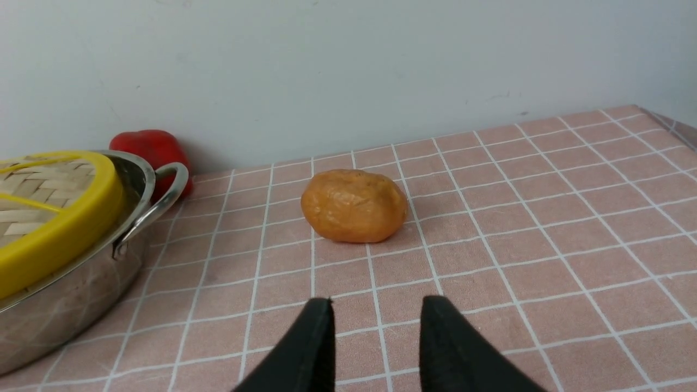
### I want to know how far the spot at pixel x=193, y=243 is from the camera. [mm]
470 mm

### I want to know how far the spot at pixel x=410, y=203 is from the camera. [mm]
467 mm

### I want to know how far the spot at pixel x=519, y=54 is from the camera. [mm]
542 mm

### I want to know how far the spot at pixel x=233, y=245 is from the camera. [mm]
457 mm

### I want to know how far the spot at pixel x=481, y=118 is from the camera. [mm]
582 mm

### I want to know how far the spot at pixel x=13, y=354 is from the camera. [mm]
335 mm

